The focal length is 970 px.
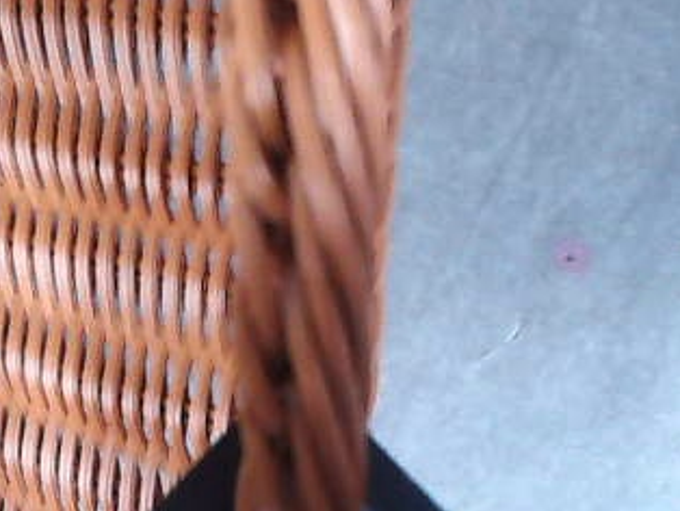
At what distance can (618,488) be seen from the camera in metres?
0.307

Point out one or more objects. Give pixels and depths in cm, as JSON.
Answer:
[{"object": "basket", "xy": [42, 105], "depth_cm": 18.2}]

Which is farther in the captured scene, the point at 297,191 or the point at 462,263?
the point at 462,263

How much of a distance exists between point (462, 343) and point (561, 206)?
0.051 metres

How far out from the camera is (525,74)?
0.283 m

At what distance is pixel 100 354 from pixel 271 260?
9.9cm

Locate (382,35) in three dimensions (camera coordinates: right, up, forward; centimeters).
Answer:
(0.4, 2.0, 9.0)

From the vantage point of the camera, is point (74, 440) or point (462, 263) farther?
point (462, 263)

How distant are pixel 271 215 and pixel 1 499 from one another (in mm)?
138

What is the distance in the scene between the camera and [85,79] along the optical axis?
17.6cm

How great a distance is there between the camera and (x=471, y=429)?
12.10 inches

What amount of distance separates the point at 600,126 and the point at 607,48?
22 millimetres

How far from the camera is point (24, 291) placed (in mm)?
192

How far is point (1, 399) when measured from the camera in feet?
0.657

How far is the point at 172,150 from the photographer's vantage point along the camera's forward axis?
0.170 m

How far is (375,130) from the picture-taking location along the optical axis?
0.092 meters

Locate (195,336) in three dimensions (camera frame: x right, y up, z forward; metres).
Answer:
(-0.026, -0.014, 0.173)
